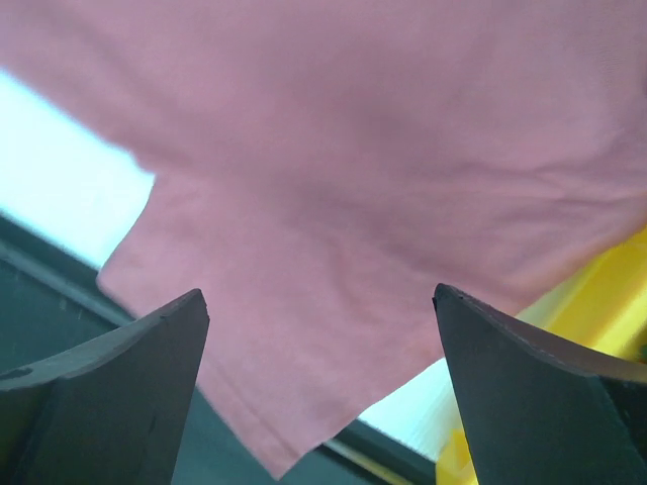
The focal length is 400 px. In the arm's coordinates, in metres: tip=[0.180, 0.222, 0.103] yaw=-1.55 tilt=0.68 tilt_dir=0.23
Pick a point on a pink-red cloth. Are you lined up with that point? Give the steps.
Pink-red cloth: pixel (354, 154)
Going straight down, the gripper lands at: (343, 238)
Error right in the image: about 0.005 m
Error up in the image: about 0.050 m
Image right, in the arm's axes = (cos(yaw), sin(yaw)) = (cos(-1.55), sin(-1.55)) = (0.021, -1.000)
Image up, in the arm's axes = (-sin(yaw), cos(yaw)) = (1.000, 0.021)
Move = error right * image right + error up * image up = 0.005 * (0.021, -1.000) + 0.050 * (1.000, 0.021) = (0.050, -0.004) m
Goal = tip + move = (0.180, 0.222) + (0.050, -0.004) = (0.230, 0.218) m
Length of the move = sqrt(0.050^2 + (-0.004)^2) = 0.050 m
Lined up (within 0.02 m)? 0.050 >= 0.02, so no
